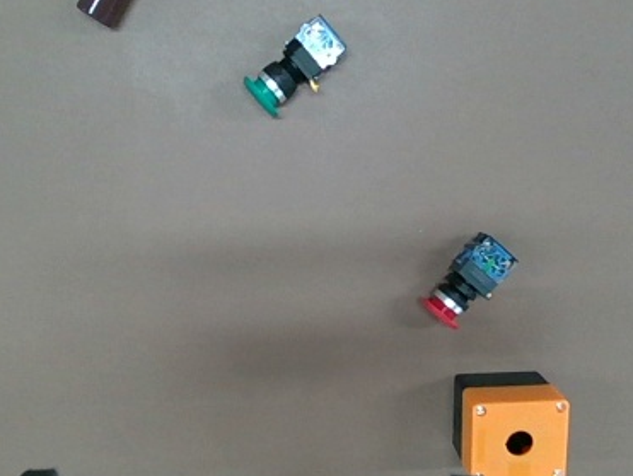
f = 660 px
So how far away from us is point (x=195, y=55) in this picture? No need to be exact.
52 cm
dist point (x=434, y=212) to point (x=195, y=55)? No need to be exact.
23 cm
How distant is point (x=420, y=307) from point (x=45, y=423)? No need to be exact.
35 cm
